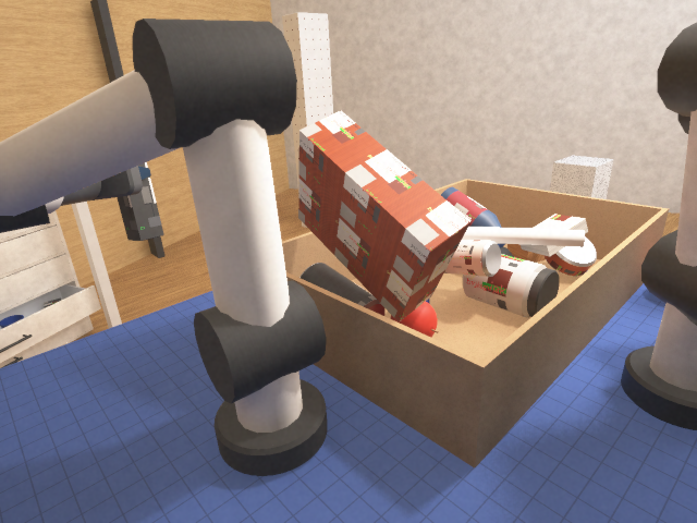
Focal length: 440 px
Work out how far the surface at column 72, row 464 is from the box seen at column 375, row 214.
41.3 cm

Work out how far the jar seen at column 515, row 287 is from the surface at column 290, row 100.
44.5 cm

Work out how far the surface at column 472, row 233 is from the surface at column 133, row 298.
217.3 cm

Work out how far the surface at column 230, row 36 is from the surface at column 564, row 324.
45.7 cm

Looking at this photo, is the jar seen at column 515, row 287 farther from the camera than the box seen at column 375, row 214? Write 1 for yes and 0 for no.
1

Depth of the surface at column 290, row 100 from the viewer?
35.7 cm

